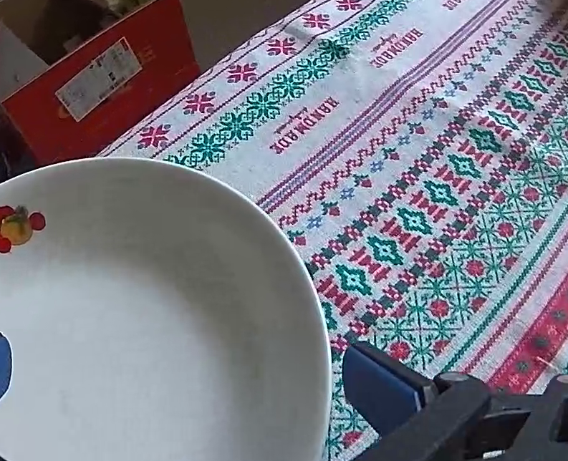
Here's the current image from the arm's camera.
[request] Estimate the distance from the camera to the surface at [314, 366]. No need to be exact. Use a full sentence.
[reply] Relative to the camera, the surface at [314, 366] sits at a depth of 0.13 metres.
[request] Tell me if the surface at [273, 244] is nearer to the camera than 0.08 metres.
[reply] No.
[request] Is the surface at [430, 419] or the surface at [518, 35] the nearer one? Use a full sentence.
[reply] Checking the surface at [430, 419] against the surface at [518, 35], the one with less depth is the surface at [430, 419].
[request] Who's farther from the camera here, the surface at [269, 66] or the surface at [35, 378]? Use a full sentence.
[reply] Measured from the camera, the farther of the surface at [269, 66] and the surface at [35, 378] is the surface at [269, 66].
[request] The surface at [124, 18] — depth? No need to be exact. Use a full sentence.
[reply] From the viewpoint of this photo, the surface at [124, 18] is 0.68 metres away.
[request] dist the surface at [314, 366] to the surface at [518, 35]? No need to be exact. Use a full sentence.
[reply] The distance from the surface at [314, 366] to the surface at [518, 35] is 0.23 metres.
